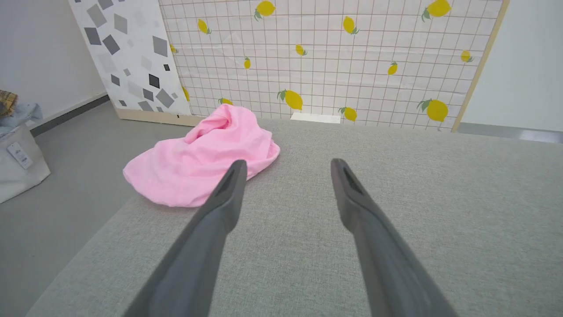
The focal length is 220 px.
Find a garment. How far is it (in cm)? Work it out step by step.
Pixel: (174, 173)
Endpoints: (143, 195), (259, 127)
Span in pixels = √((259 − 143)² + (195 − 127)²) = 134 px
Physical span ≈ 18.8 cm
Depth = focal length × physical span ÷ span in pixels = 220 × 18.8 ÷ 134 = 30.9 cm
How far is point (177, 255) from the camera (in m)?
0.062
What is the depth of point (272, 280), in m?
0.211
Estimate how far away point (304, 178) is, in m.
0.321
